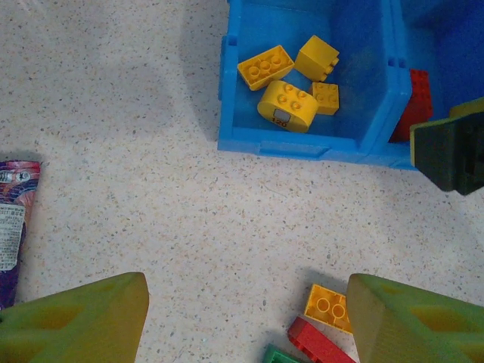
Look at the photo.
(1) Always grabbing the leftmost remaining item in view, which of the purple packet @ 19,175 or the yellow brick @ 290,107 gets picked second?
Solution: the yellow brick
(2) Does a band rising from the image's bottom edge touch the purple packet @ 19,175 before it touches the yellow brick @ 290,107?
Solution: yes
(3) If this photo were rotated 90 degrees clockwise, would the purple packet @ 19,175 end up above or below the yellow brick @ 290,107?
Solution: above
